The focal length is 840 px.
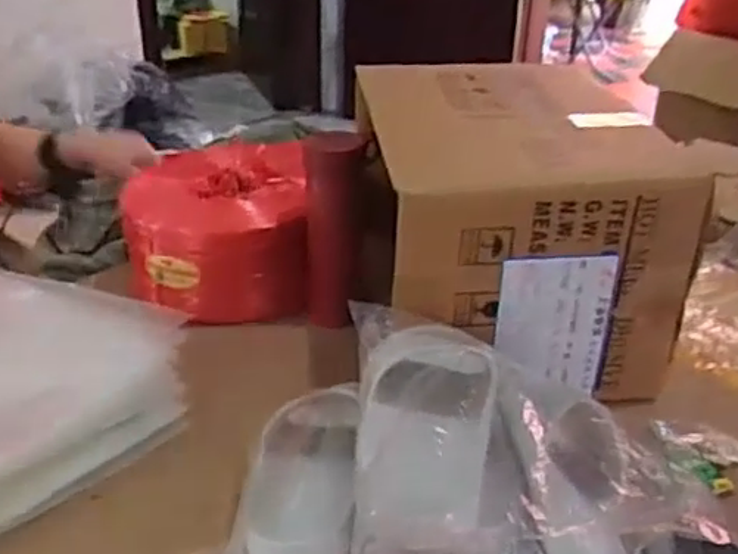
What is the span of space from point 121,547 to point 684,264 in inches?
21.55

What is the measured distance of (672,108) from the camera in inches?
85.67

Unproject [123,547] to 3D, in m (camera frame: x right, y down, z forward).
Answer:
(-0.207, 0.228, 0.688)

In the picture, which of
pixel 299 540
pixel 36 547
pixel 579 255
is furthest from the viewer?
pixel 579 255

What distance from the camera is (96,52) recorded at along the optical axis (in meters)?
2.470

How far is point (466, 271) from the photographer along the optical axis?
0.744 metres

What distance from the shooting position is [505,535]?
554 mm

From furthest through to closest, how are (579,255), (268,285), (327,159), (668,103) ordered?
(668,103)
(268,285)
(327,159)
(579,255)

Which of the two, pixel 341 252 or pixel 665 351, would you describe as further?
pixel 341 252

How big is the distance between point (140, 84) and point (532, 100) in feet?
5.460

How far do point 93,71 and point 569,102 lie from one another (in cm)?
172.0

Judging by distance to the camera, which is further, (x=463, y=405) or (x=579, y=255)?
(x=579, y=255)

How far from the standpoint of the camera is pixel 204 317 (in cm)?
99.0

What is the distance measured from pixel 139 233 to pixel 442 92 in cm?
36.5

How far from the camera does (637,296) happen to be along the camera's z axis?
0.798 meters

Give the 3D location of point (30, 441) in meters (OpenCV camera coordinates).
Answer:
(-0.291, 0.142, 0.709)

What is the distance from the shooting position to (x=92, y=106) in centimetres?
233.9

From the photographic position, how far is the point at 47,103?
7.752 feet

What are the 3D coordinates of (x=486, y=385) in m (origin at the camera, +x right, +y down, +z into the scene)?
(0.087, 0.080, 0.619)

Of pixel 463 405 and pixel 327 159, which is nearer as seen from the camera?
pixel 463 405

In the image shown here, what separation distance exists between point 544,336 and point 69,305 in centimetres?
48.9

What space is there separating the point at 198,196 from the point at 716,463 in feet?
2.011

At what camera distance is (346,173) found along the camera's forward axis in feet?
2.918
